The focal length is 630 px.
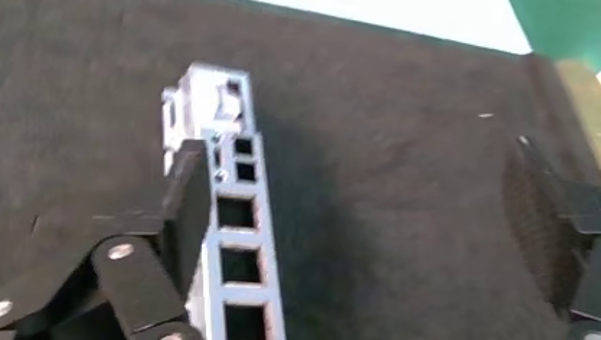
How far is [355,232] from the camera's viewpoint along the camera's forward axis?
28.3cm

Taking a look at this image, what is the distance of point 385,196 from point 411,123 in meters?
0.054

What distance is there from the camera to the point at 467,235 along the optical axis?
30.7cm

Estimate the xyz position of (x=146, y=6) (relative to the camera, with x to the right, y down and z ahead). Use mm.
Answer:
(-76, -81, 307)

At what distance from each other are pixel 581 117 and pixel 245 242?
254 mm

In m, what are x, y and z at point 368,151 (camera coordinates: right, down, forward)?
(0.034, -0.009, 0.311)

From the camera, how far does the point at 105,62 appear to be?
279mm

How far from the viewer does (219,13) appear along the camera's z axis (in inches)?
12.77

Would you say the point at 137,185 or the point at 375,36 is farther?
the point at 375,36

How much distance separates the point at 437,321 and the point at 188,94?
14.5 centimetres

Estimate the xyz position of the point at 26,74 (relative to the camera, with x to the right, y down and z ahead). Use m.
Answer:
(-0.113, -0.040, 0.260)

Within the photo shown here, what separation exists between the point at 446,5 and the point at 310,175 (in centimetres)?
40.7

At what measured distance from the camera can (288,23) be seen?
1.119 feet

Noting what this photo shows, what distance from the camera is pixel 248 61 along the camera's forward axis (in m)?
0.314

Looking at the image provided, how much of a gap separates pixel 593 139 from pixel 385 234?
171mm

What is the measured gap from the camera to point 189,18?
0.314m

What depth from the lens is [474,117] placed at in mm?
356

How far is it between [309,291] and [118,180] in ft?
0.290

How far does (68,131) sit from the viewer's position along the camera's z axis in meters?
0.254
